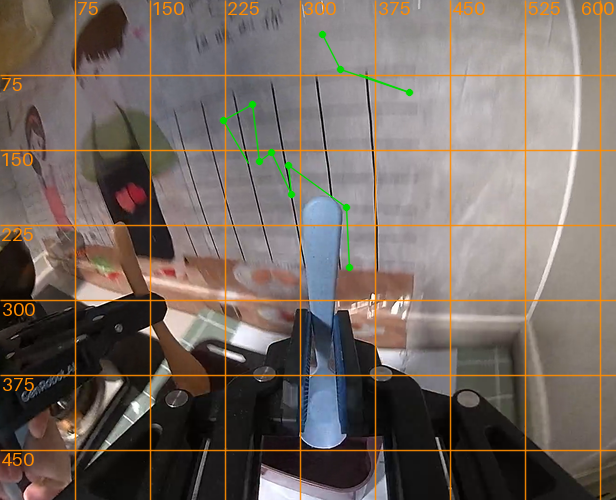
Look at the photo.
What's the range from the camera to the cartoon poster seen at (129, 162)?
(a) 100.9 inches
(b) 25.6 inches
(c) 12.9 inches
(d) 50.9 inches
(c) 12.9 inches
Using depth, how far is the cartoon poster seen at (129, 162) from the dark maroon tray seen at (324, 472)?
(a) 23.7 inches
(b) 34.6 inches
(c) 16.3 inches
(c) 16.3 inches
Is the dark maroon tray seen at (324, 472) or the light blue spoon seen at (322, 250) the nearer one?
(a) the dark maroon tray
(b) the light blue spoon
(b) the light blue spoon
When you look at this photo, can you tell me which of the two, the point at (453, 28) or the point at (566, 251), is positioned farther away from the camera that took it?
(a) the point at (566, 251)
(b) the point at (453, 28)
(a) the point at (566, 251)
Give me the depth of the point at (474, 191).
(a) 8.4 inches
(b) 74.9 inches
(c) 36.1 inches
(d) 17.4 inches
(a) 8.4 inches
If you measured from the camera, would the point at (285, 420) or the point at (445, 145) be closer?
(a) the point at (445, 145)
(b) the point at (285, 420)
(b) the point at (285, 420)
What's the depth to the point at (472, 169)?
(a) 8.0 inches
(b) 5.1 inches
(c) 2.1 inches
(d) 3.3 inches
(a) 8.0 inches
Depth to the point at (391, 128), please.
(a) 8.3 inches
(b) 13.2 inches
(a) 8.3 inches
